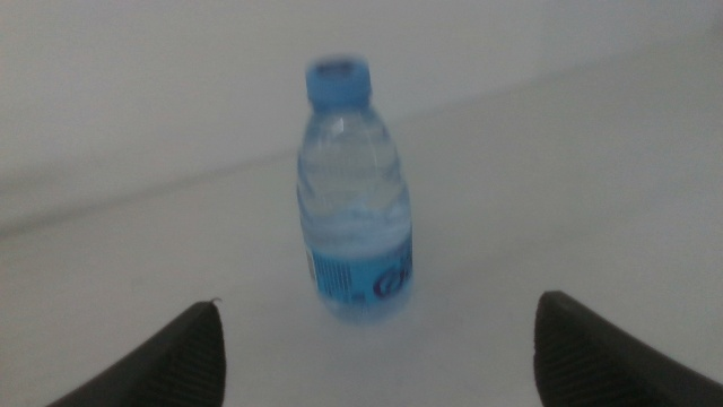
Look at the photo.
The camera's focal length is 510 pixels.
aim check on the bottle at pixel x=353, y=204, tolerance 0.044 metres
Answer:
Yes
Tell me whether the jaws would still fall short of the bottle at pixel x=353, y=204 once pushed 0.3 metres along their axis.
Answer:
No
